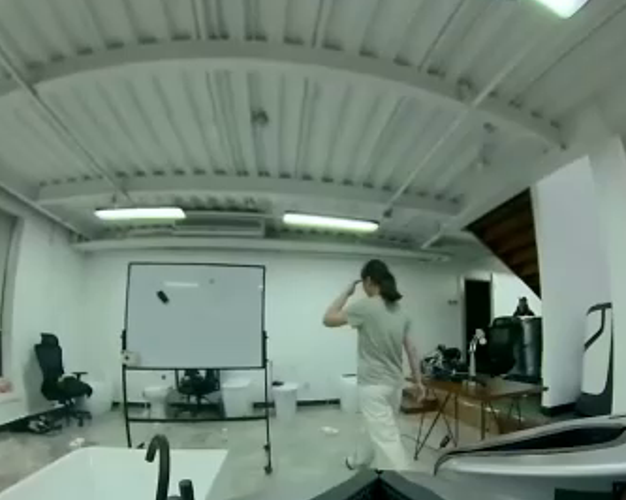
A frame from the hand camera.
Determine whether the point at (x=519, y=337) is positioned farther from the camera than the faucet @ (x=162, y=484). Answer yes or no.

yes

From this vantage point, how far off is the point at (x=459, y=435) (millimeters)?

The depth is 2258 mm.

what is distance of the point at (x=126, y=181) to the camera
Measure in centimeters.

About 325.4 cm from the camera.

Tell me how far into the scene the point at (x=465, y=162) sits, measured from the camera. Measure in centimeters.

It's 273.4 cm away.

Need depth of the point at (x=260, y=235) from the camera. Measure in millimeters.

Roughly 4251 mm.

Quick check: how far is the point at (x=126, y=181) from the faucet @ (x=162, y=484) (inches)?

It's about 142.6 in.

